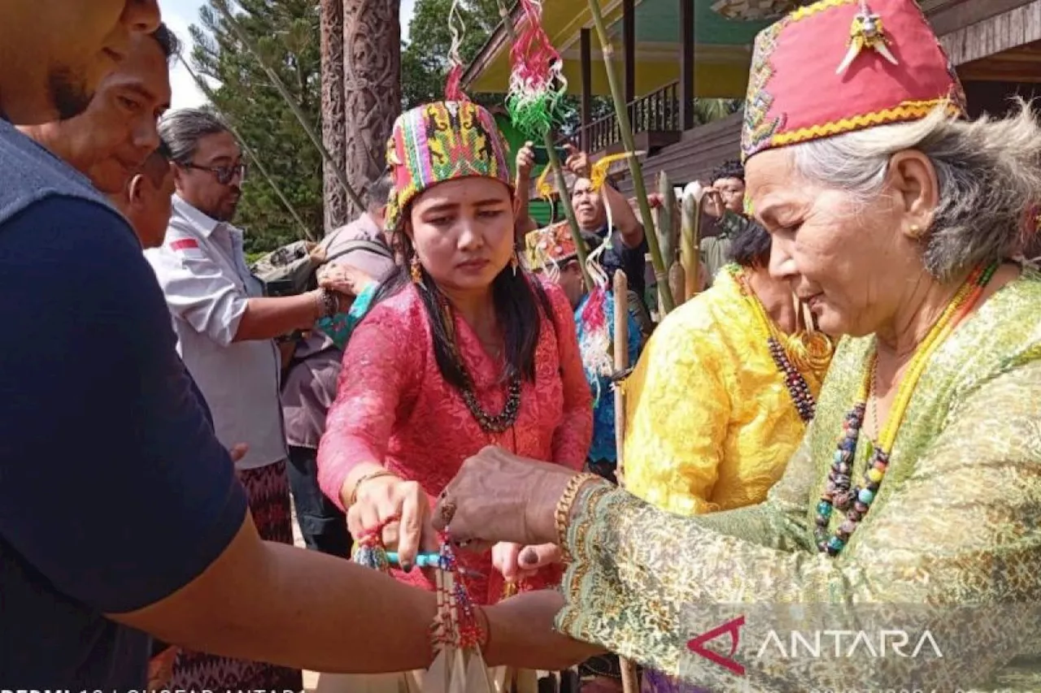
Based on this photo, what's the distance between the pink lace kebaya @ column 441, row 419 and the colorful beaded cap @ column 442, row 151 (cm)?
Answer:
42 cm
Check: the spot at column 141, row 72 nearer than 93 cm to camera? True or false?
Answer:
false
dist the multicolored beaded necklace @ column 887, row 435 to the man in white shirt @ column 229, row 322 (cm)?
Answer:
142 cm
what is distance of the man in white shirt @ column 229, row 322 to the camera
[cm]
Answer:
268 cm
